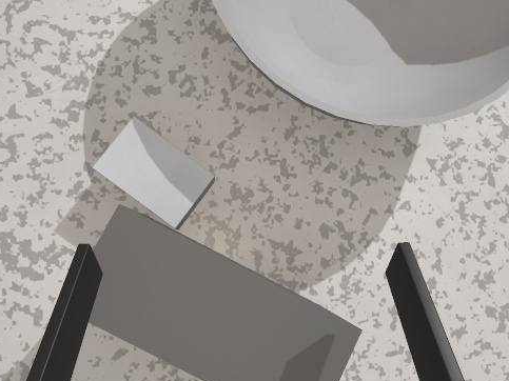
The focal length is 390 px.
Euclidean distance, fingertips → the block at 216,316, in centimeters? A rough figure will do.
That's about 3 centimeters.

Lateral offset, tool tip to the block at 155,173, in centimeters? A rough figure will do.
Approximately 4 centimeters left.

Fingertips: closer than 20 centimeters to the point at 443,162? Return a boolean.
True

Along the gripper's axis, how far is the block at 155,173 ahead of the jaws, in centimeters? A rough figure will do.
Around 6 centimeters forward.

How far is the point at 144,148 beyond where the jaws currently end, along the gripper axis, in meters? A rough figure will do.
The point at 144,148 is 0.07 meters ahead.

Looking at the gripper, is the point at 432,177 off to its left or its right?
Right for the point at 432,177.

